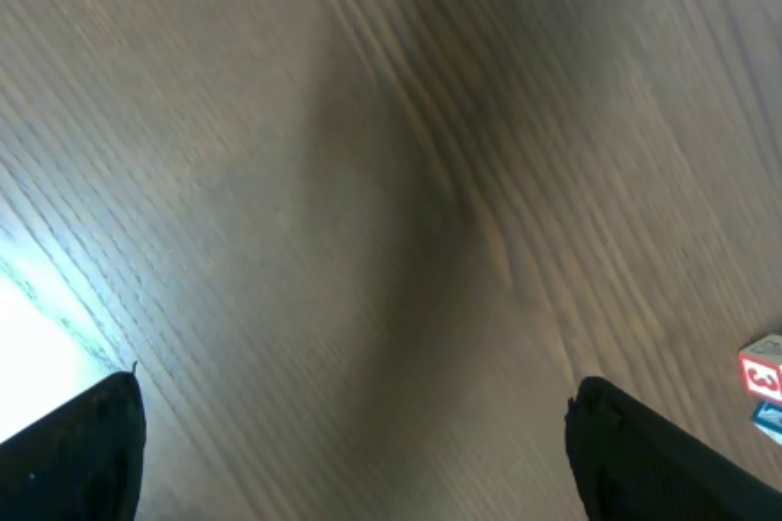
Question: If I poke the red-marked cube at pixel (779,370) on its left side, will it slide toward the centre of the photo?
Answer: no

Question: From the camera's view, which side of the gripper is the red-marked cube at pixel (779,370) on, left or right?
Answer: right

